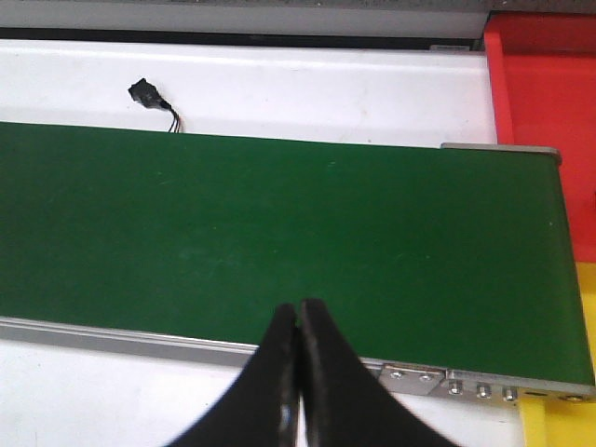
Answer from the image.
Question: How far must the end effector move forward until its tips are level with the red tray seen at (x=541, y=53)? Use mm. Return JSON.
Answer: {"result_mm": 366}

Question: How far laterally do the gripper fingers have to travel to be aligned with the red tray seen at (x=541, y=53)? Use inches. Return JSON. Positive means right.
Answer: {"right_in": 8.9}

